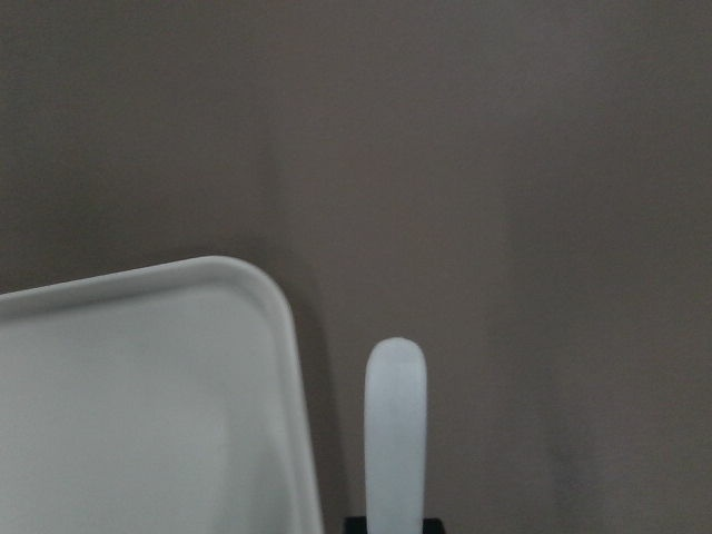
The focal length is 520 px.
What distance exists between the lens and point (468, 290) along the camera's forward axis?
0.766 ft

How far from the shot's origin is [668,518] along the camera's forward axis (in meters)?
0.234

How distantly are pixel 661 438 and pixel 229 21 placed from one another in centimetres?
27.2

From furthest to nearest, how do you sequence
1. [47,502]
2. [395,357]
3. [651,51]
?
[651,51] → [47,502] → [395,357]

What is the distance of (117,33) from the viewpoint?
0.230m

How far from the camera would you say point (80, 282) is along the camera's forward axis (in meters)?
0.218

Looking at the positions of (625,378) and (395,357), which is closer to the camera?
(395,357)

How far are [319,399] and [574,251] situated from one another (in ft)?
0.438

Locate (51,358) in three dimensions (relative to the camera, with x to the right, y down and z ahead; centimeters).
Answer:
(-13.1, 3.8, 22.2)

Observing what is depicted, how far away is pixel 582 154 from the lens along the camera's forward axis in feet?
0.784

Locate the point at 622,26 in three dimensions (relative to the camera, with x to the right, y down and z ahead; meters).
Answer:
(0.125, -0.115, 0.242)

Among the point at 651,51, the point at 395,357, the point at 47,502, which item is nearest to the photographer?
the point at 395,357

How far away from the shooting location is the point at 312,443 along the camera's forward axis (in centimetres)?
22.6

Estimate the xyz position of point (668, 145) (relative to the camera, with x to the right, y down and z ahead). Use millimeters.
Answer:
(146, -58, 241)

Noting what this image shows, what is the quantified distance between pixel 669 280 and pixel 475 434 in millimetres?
114

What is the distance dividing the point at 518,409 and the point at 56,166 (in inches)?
9.13

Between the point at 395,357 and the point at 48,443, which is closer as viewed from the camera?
the point at 395,357

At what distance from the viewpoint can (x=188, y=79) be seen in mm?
231

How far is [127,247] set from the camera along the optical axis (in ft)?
0.745

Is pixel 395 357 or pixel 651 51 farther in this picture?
pixel 651 51

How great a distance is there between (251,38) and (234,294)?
0.379ft

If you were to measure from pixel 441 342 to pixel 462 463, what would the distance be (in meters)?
0.054

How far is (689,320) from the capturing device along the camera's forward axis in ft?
0.782
